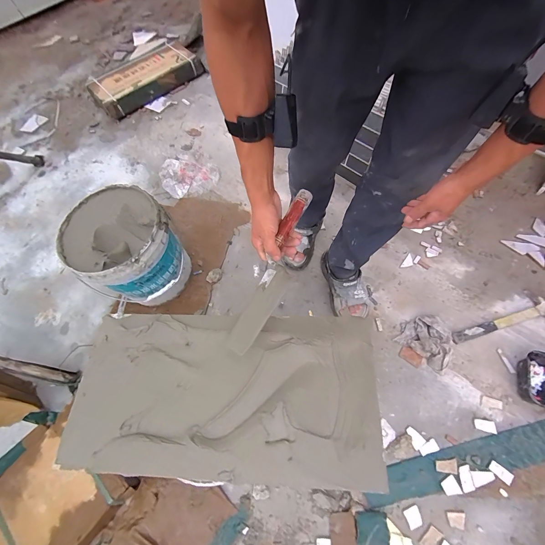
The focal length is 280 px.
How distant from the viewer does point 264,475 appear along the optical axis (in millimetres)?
477

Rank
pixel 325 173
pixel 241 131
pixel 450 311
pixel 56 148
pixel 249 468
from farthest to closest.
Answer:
1. pixel 56 148
2. pixel 450 311
3. pixel 325 173
4. pixel 249 468
5. pixel 241 131

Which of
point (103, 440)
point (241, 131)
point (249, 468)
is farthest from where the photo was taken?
point (103, 440)

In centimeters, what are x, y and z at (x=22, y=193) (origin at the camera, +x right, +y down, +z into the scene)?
(-117.6, -37.0, 133.2)

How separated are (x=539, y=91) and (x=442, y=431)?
836mm

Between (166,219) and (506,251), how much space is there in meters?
1.216

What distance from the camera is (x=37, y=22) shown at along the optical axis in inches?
71.59

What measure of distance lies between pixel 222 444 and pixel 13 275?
119.5cm

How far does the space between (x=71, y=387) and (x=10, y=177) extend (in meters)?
1.109

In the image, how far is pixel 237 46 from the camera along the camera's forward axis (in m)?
0.351

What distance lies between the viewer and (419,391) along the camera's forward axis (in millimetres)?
860

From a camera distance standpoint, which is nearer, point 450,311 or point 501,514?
point 501,514

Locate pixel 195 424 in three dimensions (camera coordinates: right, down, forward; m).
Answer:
(-0.145, 0.284, 0.531)

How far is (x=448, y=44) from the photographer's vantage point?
0.390 m

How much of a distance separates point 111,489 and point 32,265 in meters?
0.930

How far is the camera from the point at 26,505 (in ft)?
2.497

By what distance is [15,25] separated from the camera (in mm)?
1762

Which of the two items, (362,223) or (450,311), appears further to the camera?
(450,311)

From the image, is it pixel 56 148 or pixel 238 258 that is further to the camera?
pixel 56 148

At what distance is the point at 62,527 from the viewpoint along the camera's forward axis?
2.417ft

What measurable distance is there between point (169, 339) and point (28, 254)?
1011 mm

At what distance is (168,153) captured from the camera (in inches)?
56.98

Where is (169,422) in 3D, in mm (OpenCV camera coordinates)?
(-195, 284, 537)
